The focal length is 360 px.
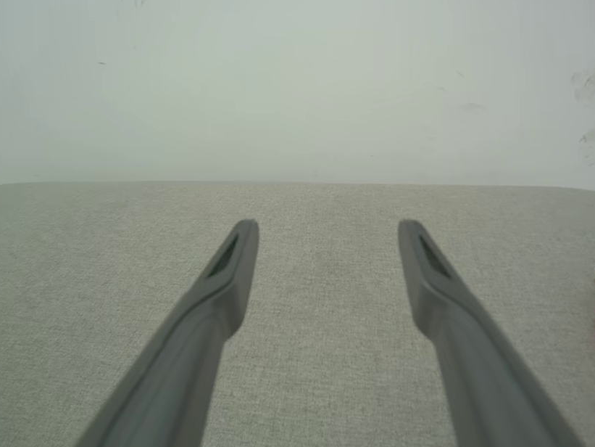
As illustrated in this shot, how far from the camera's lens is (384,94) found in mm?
577

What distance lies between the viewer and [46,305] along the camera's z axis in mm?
332

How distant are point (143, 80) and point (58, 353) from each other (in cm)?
52.2

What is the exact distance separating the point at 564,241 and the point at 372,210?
20.5 cm

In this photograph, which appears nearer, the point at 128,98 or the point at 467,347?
the point at 467,347

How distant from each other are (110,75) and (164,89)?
4.24 inches

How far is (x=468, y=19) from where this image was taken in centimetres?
49.6

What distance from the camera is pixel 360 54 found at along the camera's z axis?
1.817 ft

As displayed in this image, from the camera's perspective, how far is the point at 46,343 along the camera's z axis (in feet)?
0.971

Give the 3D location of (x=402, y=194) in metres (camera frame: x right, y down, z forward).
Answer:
(0.139, -0.038, 0.456)

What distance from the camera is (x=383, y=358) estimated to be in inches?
9.91

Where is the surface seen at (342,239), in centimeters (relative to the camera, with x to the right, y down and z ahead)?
(4.8, 1.7, 37.5)

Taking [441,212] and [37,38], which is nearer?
[441,212]

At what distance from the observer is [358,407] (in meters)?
0.227

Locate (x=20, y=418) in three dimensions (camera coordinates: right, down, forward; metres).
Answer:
(-0.187, 0.131, 0.248)

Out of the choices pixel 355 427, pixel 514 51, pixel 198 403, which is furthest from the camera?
pixel 514 51

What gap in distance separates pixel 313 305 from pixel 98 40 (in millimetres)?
633

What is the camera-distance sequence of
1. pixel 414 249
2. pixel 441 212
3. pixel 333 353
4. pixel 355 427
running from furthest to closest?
pixel 441 212 > pixel 333 353 > pixel 355 427 > pixel 414 249

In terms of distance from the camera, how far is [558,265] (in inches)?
12.35

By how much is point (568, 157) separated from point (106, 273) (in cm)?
69.8

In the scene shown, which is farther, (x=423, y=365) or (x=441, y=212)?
(x=441, y=212)

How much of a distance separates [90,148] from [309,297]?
2.168ft

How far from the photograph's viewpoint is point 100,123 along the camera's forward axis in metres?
0.716
